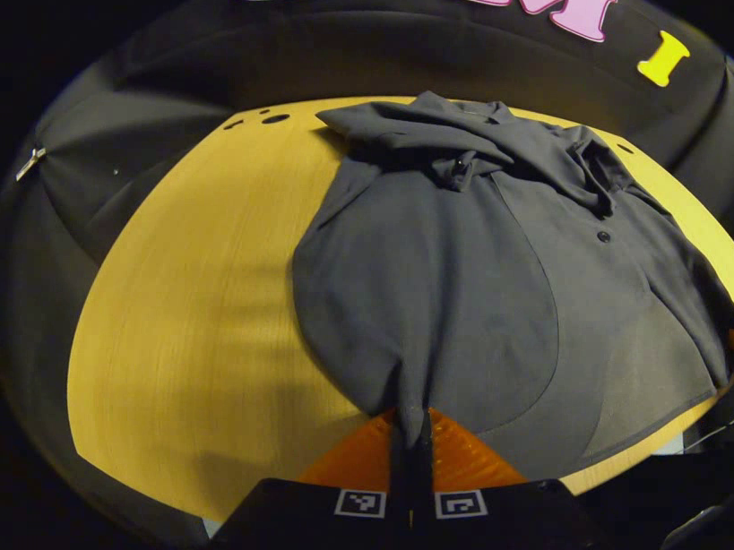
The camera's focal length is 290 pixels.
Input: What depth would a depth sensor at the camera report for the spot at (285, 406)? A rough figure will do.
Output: ~14 cm
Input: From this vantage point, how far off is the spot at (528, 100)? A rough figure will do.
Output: ~47 cm
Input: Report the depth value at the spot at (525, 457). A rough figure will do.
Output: ~10 cm
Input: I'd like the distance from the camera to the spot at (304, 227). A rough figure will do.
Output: ~23 cm
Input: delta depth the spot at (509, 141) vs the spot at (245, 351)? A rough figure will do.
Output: ~7 cm
